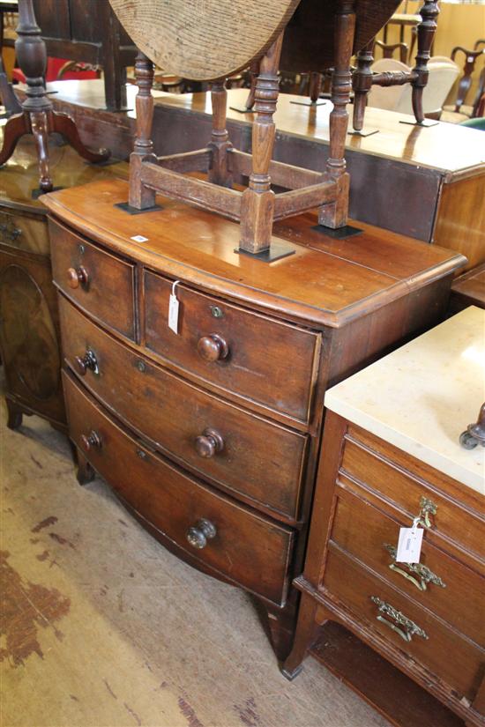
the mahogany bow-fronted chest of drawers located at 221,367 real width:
0.84 m
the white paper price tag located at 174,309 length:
0.10 m
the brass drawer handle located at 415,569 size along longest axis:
0.12 m
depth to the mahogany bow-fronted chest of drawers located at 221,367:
1.78 m
